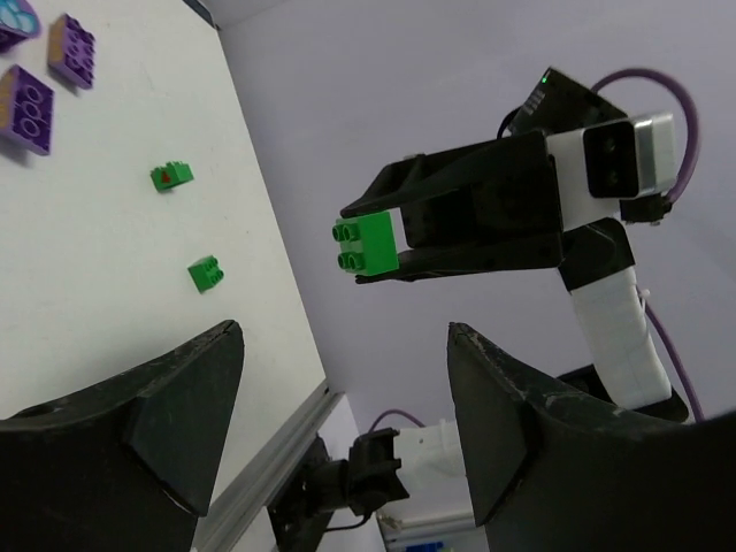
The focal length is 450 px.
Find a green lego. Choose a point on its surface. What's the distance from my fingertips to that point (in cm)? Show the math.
Where the fingertips would meet: pixel (343, 331), depth ≈ 14.9 cm
Green lego: pixel (363, 236), depth ≈ 23.5 cm
Ahead = object depth - fingertip depth = 23.5 - 14.9 = 8.6 cm
Right of the fingertips ≈ 0.8 cm
Down from the fingertips ≈ -4.0 cm
Total distance = √(ahead² + right² + down²) = √(8.6² + 0.8² + (-4.0)²) = 9.5 cm
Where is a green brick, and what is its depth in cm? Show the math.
Location: (173, 175)
Edges: (153, 181), (189, 168)
Size in pixels = √((189 - 153)² + (181 - 168)²) = 38 px
True size ≈ 4.2 cm
Distance = focal length · true size / size in pixels = 450 · 4.2 / 38 = 49.7 cm
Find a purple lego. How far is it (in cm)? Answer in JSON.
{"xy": [27, 98], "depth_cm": 33.8}
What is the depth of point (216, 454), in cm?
12.4
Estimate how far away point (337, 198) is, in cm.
85.8
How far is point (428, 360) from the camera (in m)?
0.857
